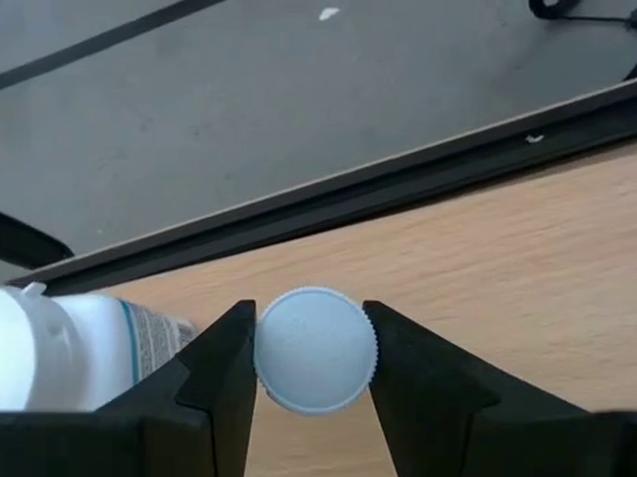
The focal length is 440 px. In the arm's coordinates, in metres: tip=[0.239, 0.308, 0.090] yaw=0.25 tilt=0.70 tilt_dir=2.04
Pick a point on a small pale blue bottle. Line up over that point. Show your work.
Small pale blue bottle: pixel (313, 348)
Where the gripper would land: (307, 325)
Gap right in the picture ≈ 0.003 m
Gap up in the picture ≈ -0.008 m
Picture right, in the arm's axes = (cos(yaw), sin(yaw)) = (cos(0.25), sin(0.25)) = (0.969, 0.247)
Picture up, in the arm's axes = (-sin(yaw), cos(yaw)) = (-0.247, 0.969)
Move = gap right * picture right + gap up * picture up = 0.003 * (0.969, 0.247) + (-0.008) * (-0.247, 0.969) = (0.005, -0.007) m
Target = tip + move = (0.239, 0.308) + (0.005, -0.007) = (0.244, 0.301) m
Distance to move = sqrt(0.005^2 + (-0.007)^2) = 0.009 m
Already lined up (within 0.02 m)? 0.009 < 0.02, so yes
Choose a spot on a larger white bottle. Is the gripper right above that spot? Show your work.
Larger white bottle: pixel (7, 355)
Where the gripper would land: (307, 325)
Gap right in the picture ≈ -0.058 m
Gap up in the picture ≈ -0.009 m
Picture right, in the arm's axes = (cos(yaw), sin(yaw)) = (cos(0.25), sin(0.25)) = (0.969, 0.247)
Picture up, in the arm's axes = (-sin(yaw), cos(yaw)) = (-0.247, 0.969)
Move = gap right * picture right + gap up * picture up = -0.058 * (0.969, 0.247) + (-0.009) * (-0.247, 0.969) = (-0.054, -0.023) m
Target = tip + move = (0.239, 0.308) + (-0.054, -0.023) = (0.185, 0.285) m
Distance to move = sqrt((-0.054)^2 + (-0.023)^2) = 0.059 m
Lined up (within 0.02 m)? 0.059 >= 0.02, so no
